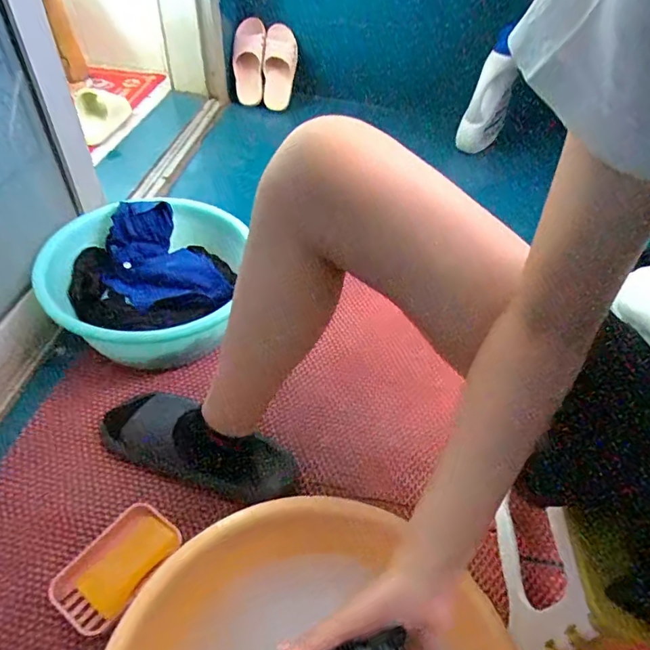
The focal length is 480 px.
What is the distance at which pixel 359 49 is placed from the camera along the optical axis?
125.5cm

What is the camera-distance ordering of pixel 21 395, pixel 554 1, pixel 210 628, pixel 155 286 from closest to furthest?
pixel 554 1 < pixel 210 628 < pixel 21 395 < pixel 155 286

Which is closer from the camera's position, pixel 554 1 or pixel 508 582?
pixel 554 1

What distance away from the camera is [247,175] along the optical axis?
4.411 feet

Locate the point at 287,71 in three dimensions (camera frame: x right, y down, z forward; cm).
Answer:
(-10.1, -68.5, 130.2)

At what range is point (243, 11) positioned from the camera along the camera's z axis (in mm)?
1138

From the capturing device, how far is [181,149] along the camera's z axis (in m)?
1.138

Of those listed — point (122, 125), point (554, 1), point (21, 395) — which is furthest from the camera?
point (122, 125)

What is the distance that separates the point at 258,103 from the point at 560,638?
1.323m

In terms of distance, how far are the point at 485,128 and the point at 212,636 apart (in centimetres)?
119.5

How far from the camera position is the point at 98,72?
1.306 meters

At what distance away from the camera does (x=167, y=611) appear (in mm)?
455

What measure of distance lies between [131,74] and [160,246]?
0.779 meters

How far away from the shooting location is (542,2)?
0.252m

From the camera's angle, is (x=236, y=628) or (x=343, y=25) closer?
(x=236, y=628)

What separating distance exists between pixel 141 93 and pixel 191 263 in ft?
2.425

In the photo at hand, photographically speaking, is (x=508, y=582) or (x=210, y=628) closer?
(x=210, y=628)

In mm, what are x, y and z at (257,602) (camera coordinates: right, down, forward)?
(-70, 287, 499)

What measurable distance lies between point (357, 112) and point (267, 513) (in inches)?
46.80

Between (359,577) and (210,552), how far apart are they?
16.6 cm

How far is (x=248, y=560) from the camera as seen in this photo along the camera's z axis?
1.634 ft

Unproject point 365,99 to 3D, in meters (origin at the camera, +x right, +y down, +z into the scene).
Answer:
(0.114, -0.639, 1.369)

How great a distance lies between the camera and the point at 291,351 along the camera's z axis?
2.201 feet
